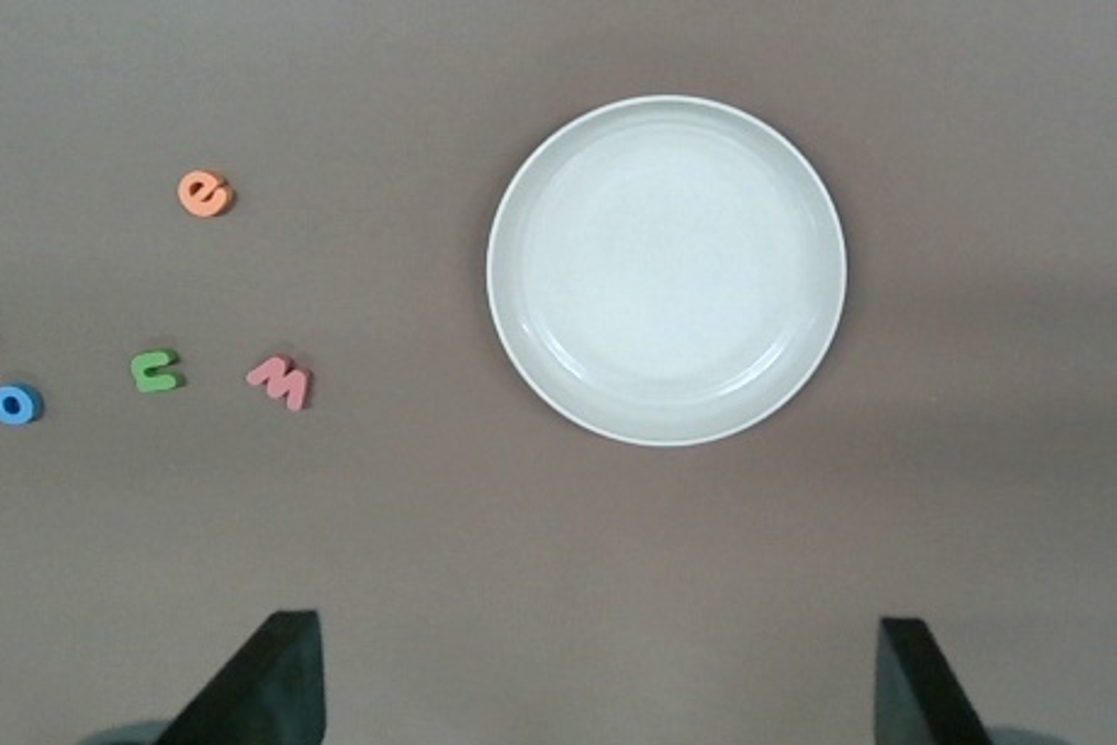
Before the grasp: does the plate @ (668,261) fit within a 300 mm grip aperture?
yes
